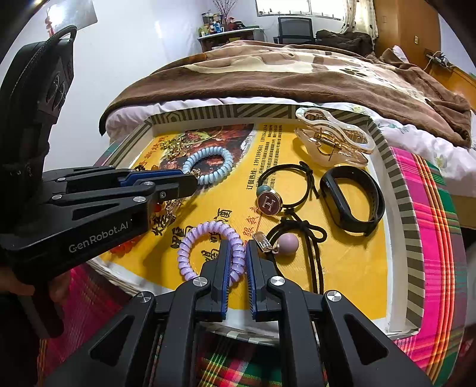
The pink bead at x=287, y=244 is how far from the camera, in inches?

4.5 in.

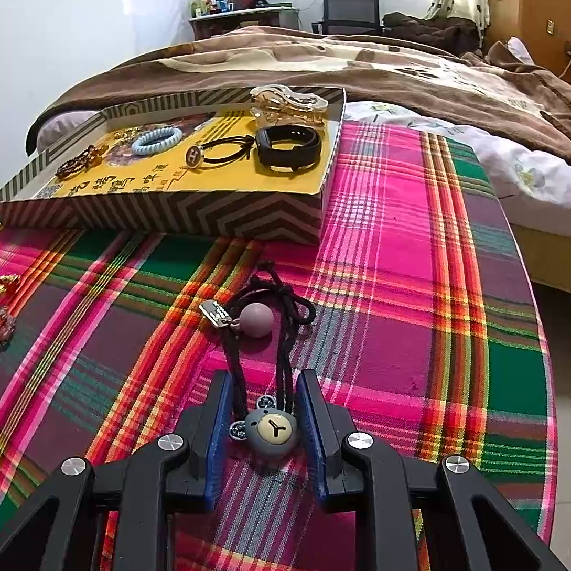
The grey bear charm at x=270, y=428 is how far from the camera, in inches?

4.2 in.

